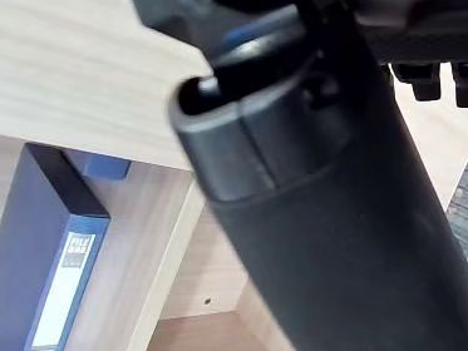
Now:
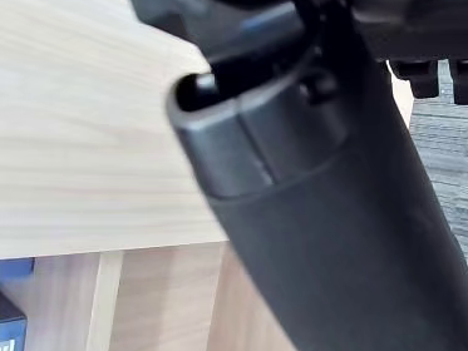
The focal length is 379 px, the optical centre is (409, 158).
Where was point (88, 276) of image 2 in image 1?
[178, 192]
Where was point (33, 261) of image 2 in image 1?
[128, 164]
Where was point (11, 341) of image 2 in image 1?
[92, 236]
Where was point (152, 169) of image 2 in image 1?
hidden
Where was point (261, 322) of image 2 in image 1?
hidden
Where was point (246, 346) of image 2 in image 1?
hidden
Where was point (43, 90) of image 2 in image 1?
hidden
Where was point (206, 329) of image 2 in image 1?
hidden
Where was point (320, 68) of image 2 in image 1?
on the gripper
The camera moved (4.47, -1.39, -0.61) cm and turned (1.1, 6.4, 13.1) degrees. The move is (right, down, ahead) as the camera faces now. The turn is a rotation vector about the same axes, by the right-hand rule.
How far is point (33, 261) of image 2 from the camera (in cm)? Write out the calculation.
Same point in image 1: (128, 164)
Lens distortion: too large to triangulate
Depth ≈ 37.1 cm
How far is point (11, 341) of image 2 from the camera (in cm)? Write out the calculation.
Same point in image 1: (92, 236)
Lens distortion: too large to triangulate
Depth ≈ 36.4 cm
